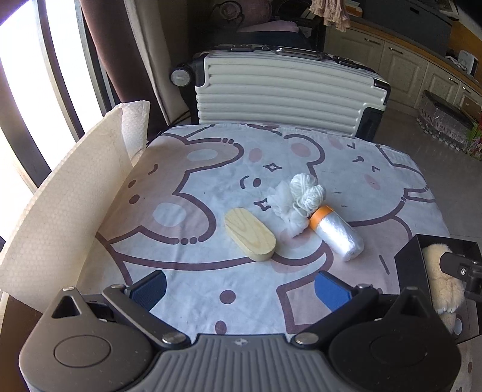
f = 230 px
(1) How much jaw opening does the wooden block located at (251, 236) require? Report lengths in mm.
Solution: About 48 mm
(2) length the wooden block located at (251, 236) please
Report lengths in mm.
Solution: About 95 mm
(3) In the actual world, the black box located at (409, 260) is how far from the wooden block located at (251, 236)? Report lengths in mm.
Solution: About 250 mm
